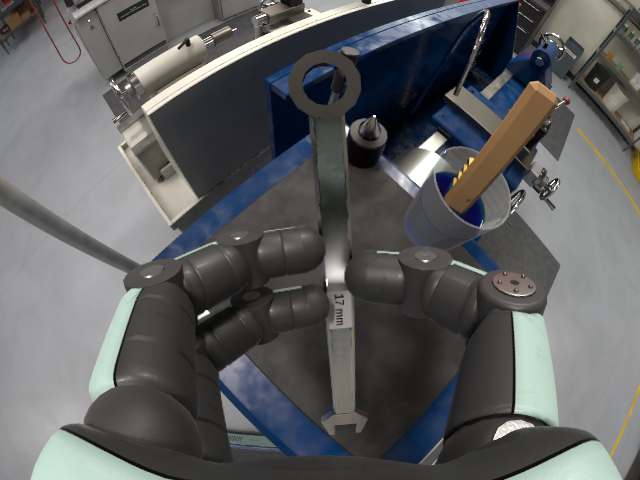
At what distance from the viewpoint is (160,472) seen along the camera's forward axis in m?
0.027

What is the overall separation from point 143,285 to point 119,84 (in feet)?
10.036

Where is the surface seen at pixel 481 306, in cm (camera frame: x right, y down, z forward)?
(5.4, 2.2, 8.7)

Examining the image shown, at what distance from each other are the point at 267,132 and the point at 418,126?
2.184 feet

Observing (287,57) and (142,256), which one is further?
(142,256)

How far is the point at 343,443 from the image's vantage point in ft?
0.839

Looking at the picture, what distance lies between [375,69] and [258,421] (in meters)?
0.812

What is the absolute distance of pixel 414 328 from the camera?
0.989 ft

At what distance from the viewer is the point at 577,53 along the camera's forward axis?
7.499 feet

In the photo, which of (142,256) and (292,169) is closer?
(292,169)

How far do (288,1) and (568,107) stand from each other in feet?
12.299

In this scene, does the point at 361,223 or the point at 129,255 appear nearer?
the point at 361,223

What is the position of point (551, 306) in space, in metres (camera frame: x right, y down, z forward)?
(1.730, 0.497, 1.681)

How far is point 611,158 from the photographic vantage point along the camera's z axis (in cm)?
238.1

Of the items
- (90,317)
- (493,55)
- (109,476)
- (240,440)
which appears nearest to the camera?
(109,476)

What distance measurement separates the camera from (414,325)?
0.303 metres

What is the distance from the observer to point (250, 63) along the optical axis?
26.89 inches

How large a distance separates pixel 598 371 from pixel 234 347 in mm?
3005

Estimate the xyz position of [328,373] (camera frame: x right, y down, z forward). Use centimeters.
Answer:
(0.9, 13.7, 28.0)

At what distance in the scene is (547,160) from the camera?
84.25 inches

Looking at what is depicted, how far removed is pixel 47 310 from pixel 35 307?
0.503 feet

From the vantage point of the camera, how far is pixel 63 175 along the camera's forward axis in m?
1.712

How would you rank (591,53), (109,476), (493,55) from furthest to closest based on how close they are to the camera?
1. (591,53)
2. (493,55)
3. (109,476)
